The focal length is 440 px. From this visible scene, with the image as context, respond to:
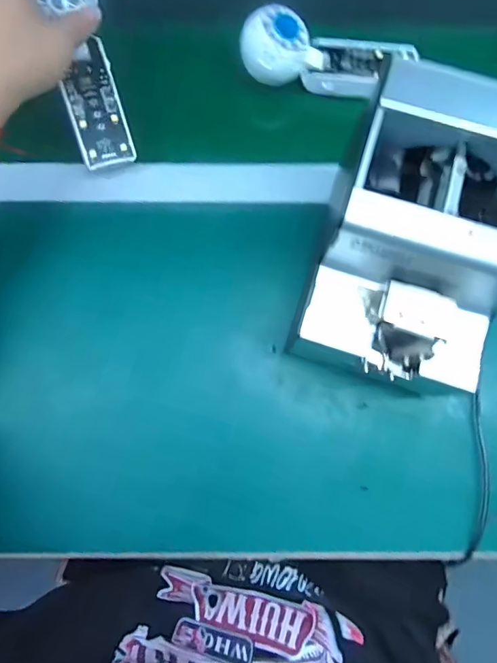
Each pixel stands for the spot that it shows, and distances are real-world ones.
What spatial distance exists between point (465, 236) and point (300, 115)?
0.948 ft

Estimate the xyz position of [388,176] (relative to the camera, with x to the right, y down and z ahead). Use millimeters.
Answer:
(112, -126, 347)

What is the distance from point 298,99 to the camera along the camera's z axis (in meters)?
0.446

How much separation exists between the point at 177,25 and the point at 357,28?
25.3 cm

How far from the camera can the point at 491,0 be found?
0.553 m

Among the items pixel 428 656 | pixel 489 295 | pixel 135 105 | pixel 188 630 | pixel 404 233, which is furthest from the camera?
pixel 135 105

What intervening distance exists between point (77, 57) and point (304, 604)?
0.497 m

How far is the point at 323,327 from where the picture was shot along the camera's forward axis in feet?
0.995

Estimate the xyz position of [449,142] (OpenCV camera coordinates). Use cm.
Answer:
(13.0, -12.4, 28.0)

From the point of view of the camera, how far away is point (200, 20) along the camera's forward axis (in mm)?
526

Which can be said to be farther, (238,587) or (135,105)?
(135,105)

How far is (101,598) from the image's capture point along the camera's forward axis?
339 millimetres

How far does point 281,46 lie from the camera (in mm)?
390

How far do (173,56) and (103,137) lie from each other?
0.767 feet

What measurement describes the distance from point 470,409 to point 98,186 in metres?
0.412

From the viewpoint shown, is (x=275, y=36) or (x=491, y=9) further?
(x=491, y=9)

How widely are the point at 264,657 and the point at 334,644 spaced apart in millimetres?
57

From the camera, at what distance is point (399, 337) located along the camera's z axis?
0.288 metres

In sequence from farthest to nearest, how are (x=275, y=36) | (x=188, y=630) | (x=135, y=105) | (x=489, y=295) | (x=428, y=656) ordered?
1. (x=135, y=105)
2. (x=428, y=656)
3. (x=275, y=36)
4. (x=188, y=630)
5. (x=489, y=295)

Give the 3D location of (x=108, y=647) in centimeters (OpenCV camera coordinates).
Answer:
(-9.2, 20.6, 30.0)

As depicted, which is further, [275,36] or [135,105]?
[135,105]

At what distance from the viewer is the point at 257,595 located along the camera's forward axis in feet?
1.262

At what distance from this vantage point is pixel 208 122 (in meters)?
0.592
